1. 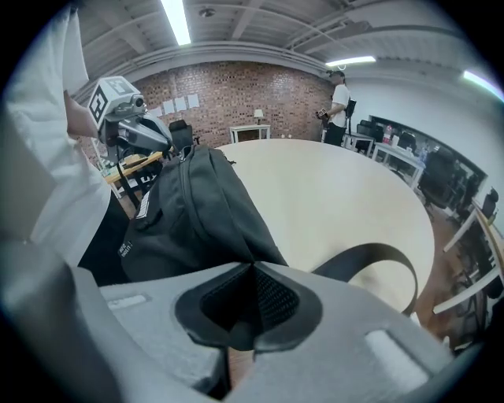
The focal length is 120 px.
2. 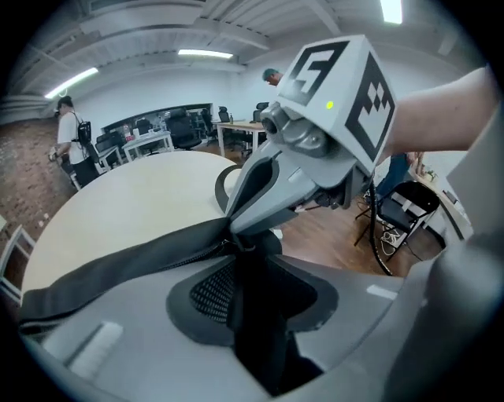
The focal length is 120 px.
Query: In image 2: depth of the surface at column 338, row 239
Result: 38.0 inches
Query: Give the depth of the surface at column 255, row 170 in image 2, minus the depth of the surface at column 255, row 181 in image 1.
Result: -6.9 inches
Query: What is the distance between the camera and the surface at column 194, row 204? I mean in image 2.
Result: 9.4 inches
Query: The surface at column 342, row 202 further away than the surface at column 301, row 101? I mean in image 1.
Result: nope
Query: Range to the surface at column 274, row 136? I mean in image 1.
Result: 122.3 inches
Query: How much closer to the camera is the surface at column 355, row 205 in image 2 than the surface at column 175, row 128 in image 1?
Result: 15.7 inches
